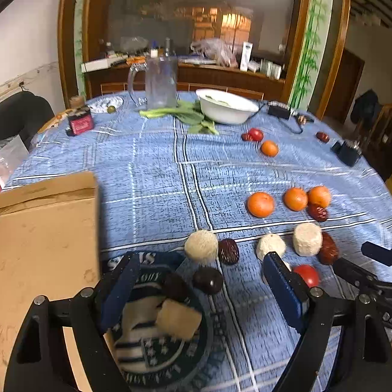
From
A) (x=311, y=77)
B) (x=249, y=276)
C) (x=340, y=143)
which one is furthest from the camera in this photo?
(x=311, y=77)

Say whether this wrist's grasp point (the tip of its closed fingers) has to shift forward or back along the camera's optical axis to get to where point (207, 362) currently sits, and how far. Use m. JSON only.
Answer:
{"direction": "back", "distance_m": 0.023}

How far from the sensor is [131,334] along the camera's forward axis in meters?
0.118

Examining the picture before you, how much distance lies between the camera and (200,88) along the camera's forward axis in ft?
2.808

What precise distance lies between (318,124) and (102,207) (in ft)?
2.324

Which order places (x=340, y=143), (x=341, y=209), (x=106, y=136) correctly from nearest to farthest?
1. (x=341, y=209)
2. (x=106, y=136)
3. (x=340, y=143)

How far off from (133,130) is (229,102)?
254mm

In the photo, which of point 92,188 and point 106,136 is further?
point 106,136

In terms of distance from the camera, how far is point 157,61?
33.3 centimetres

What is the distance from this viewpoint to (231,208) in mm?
230

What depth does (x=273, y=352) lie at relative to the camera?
0.358ft

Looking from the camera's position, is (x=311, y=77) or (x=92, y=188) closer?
(x=92, y=188)

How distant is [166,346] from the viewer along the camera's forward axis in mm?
115

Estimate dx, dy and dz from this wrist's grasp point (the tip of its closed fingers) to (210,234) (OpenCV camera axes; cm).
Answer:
(1.1, -0.3, 4.4)

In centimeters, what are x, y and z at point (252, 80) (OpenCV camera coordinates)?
(28.5, -60.3, 80.1)

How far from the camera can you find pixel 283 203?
0.243m

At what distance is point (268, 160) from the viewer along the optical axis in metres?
0.321

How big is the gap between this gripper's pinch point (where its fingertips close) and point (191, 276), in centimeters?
5.0

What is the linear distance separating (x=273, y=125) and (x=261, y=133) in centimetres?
13.3

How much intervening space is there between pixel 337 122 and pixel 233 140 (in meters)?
4.805

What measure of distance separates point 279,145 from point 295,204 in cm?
17.6

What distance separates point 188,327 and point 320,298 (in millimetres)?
95

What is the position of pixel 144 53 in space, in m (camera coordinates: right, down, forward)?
(-0.322, -0.881, 0.859)

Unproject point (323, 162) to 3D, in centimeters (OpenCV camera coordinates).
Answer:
(28.4, -7.8, 34.0)

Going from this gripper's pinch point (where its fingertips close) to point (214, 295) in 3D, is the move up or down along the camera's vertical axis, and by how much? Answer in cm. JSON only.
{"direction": "down", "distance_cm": 5.1}

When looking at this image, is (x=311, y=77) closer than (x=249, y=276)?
No

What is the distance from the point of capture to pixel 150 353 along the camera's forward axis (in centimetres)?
10.9
